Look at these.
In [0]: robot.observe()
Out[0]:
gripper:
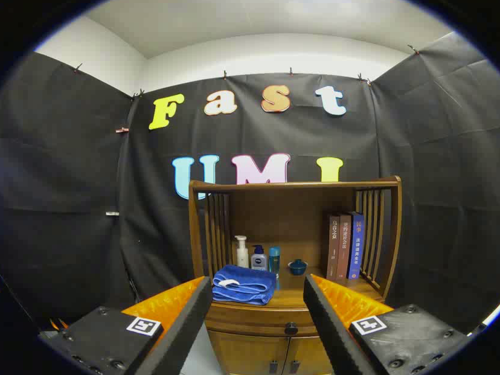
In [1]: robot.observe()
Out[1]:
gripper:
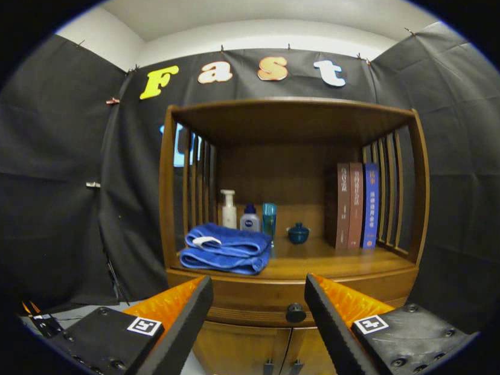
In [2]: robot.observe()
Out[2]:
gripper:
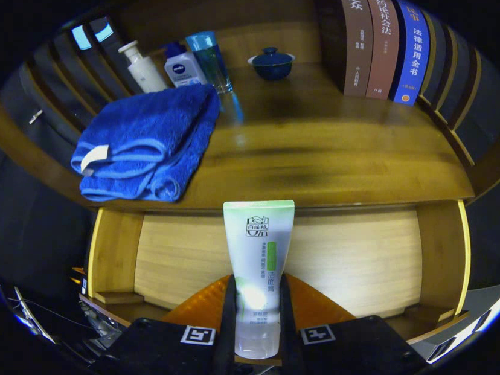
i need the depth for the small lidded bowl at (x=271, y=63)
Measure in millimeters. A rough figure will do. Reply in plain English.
243 mm or so.
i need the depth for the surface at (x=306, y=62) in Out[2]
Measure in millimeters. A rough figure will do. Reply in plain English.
315 mm from the camera.
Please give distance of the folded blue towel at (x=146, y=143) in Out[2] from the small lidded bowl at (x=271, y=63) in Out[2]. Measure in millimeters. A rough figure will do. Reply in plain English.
About 226 mm.
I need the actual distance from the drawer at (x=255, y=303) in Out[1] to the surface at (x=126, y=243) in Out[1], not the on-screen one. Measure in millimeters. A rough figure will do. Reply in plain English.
Close to 1065 mm.
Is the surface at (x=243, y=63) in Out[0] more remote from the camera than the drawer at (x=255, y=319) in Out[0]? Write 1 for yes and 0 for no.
1
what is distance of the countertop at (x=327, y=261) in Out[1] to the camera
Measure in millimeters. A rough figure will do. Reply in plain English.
Maybe 399 mm.
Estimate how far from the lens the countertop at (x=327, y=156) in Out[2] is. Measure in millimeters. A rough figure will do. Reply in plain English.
It's roughly 192 mm from the lens.
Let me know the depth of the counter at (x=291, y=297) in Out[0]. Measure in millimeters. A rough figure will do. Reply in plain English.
It's 495 mm away.
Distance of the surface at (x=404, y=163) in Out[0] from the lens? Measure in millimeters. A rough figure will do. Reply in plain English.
Estimated at 927 mm.
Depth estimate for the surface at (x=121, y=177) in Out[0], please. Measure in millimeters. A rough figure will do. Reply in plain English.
The surface at (x=121, y=177) in Out[0] sits about 1198 mm away.
